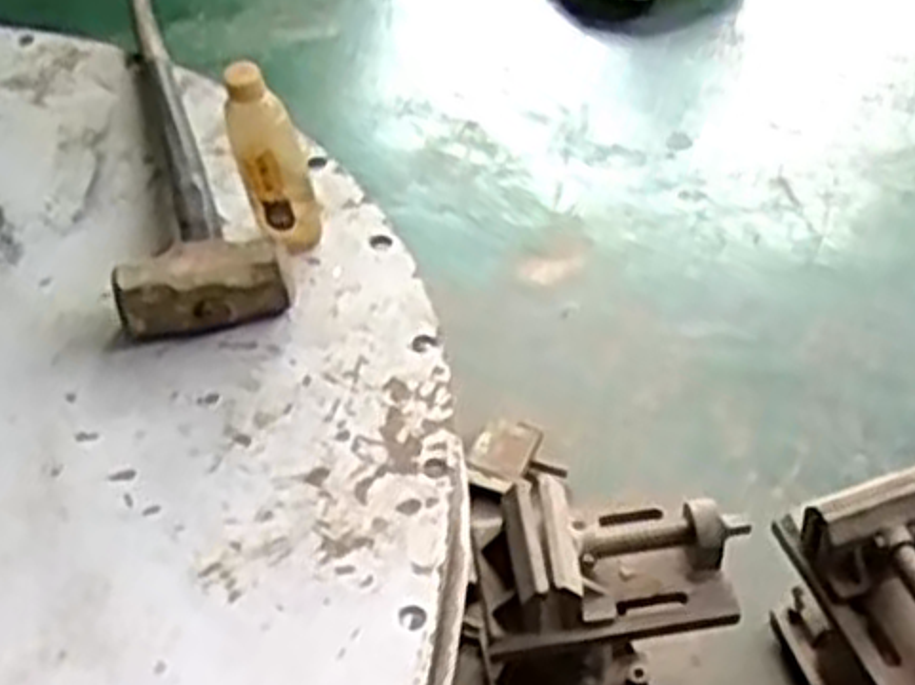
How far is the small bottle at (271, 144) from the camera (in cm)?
121.7
